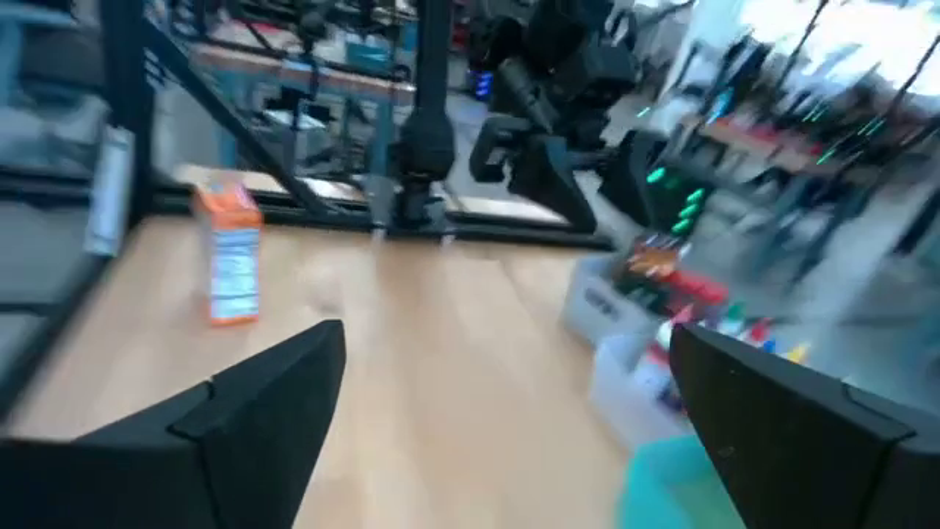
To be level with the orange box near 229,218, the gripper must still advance 31.0 cm.
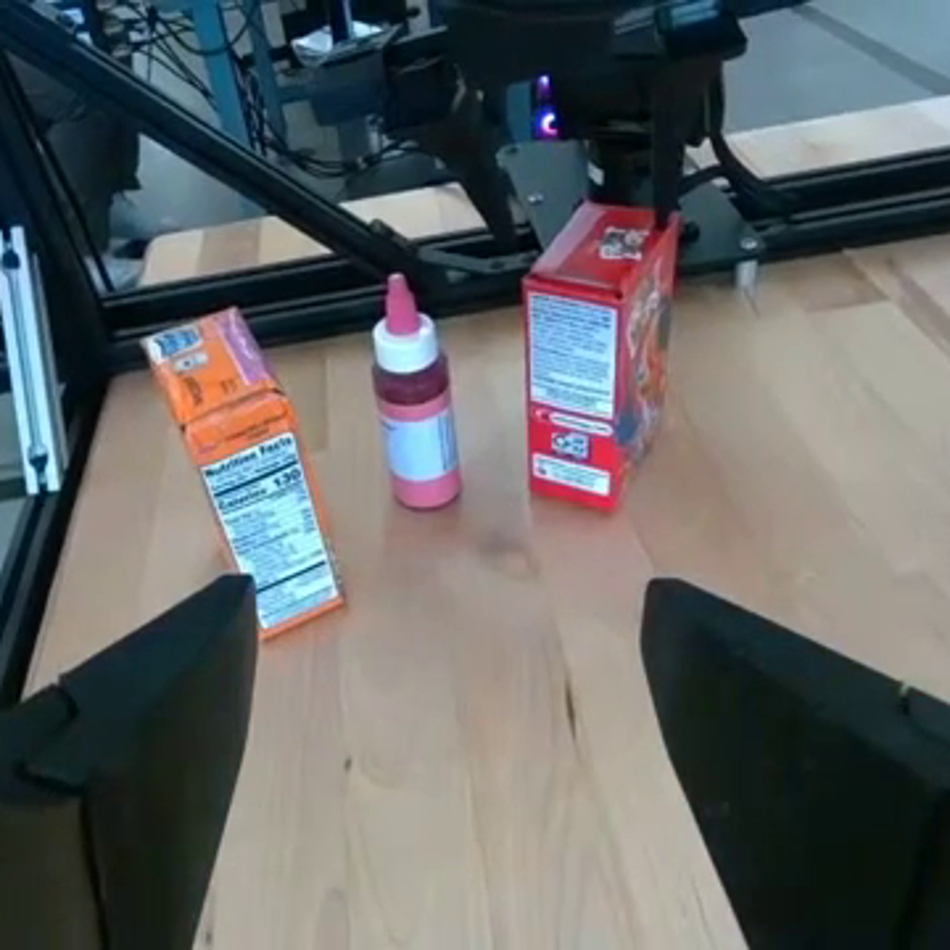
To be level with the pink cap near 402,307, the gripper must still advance 26.7 cm.
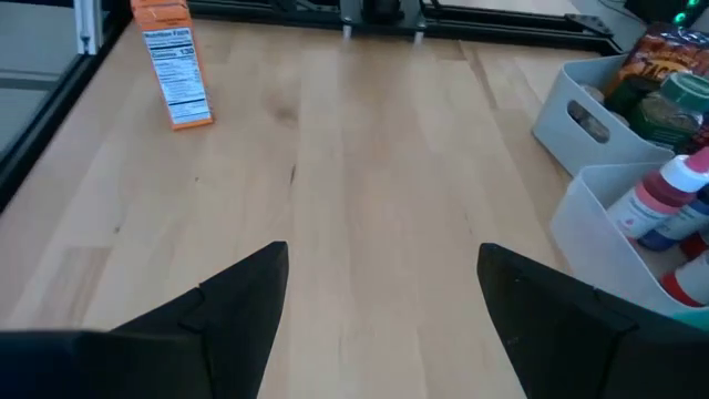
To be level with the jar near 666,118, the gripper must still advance 24.4 cm.
